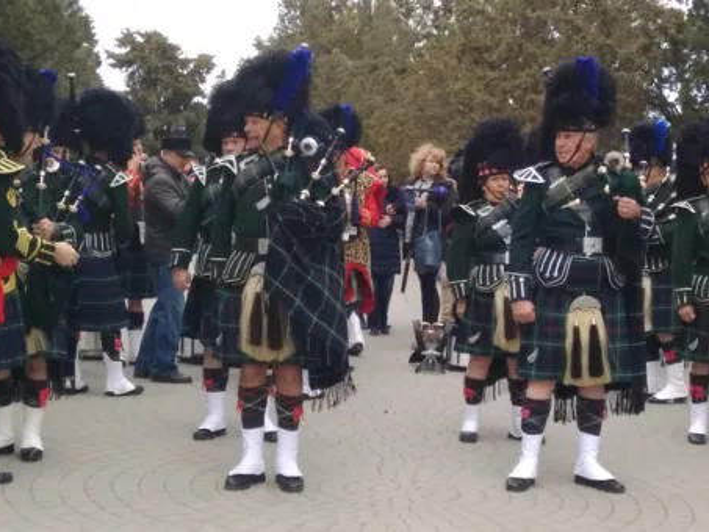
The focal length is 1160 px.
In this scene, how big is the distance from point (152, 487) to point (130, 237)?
116 inches

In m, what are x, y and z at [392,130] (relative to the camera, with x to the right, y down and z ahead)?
(1.23, -4.45, 37.92)

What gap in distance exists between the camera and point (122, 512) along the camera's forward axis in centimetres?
579

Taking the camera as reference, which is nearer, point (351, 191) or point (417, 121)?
point (351, 191)

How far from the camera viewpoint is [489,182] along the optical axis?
25.9 ft

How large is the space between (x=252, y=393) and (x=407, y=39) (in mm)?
43131

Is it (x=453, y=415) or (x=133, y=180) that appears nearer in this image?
(x=453, y=415)

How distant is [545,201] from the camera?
6.26 m

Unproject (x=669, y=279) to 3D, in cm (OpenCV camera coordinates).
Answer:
(239, 10, 871)

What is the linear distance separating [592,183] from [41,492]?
3.37m

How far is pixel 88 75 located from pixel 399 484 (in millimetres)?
40272

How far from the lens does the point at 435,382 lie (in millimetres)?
10044

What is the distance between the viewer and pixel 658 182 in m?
8.90

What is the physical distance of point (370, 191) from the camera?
36.3ft

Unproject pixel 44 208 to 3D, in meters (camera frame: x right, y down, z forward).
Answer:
(-2.07, -0.38, 7.80)

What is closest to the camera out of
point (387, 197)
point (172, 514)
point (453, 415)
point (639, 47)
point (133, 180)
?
point (172, 514)

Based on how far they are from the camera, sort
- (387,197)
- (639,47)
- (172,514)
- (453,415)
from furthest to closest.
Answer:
(639,47)
(387,197)
(453,415)
(172,514)

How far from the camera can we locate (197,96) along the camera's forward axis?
175ft

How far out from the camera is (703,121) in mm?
7947

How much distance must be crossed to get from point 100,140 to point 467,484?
4081 millimetres

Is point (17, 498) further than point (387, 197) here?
No

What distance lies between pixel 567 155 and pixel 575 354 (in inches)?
43.0

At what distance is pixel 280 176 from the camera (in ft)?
20.0
